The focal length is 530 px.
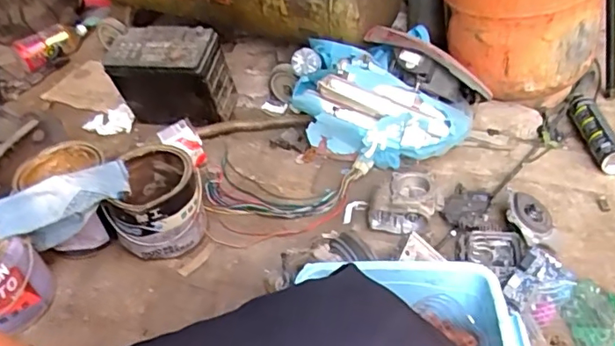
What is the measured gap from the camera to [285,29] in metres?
1.276

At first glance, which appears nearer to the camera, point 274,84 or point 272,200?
point 272,200

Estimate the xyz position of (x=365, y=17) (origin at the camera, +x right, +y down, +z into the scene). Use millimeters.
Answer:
(138, -373, 1272)

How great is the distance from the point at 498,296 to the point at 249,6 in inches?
35.57

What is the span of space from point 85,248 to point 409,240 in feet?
2.002

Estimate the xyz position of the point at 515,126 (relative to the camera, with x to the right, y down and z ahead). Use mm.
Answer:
(426, -95, 1092)

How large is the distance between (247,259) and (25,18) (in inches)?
47.56

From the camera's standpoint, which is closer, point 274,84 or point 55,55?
point 274,84

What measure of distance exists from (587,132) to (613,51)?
223 millimetres

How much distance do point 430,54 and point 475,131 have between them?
205mm

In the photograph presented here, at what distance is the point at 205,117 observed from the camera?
4.093 ft

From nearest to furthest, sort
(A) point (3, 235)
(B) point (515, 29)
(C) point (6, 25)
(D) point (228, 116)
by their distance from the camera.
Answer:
(A) point (3, 235) → (B) point (515, 29) → (D) point (228, 116) → (C) point (6, 25)

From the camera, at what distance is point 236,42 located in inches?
61.01

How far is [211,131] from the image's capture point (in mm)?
1253

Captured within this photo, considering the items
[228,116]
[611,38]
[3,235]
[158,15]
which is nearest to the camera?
[3,235]

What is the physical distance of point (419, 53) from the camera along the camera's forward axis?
1.054 metres

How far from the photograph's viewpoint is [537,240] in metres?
0.868

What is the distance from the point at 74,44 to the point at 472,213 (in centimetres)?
131.9

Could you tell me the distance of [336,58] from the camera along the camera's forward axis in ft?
3.868

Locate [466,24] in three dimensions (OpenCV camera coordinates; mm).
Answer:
(320, -299, 1067)

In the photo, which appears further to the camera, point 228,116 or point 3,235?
point 228,116

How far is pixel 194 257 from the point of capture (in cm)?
99.7

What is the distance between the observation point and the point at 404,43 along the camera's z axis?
3.611 feet
